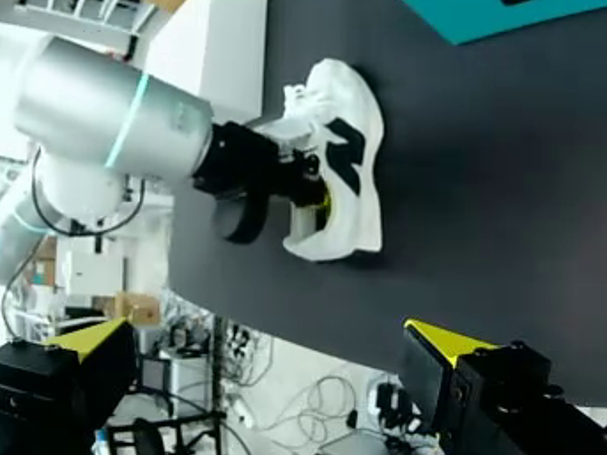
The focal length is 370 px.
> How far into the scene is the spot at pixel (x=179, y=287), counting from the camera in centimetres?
Around 92.5 cm.
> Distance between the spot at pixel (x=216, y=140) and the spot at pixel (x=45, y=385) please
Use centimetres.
They're about 31.3 cm apart.
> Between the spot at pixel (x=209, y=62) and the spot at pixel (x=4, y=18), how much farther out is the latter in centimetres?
By about 268.6 cm.
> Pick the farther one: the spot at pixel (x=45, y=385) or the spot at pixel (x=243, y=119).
the spot at pixel (x=243, y=119)
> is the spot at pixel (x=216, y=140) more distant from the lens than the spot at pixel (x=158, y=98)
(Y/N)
Y.
